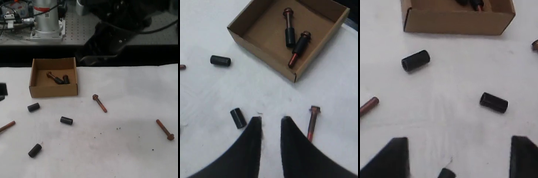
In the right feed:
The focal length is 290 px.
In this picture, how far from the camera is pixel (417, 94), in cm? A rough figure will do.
36
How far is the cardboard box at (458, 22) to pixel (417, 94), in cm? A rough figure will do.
11
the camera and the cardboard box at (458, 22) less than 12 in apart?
no
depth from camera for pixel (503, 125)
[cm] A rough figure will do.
38
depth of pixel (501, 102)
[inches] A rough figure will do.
15
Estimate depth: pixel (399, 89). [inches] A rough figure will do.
14
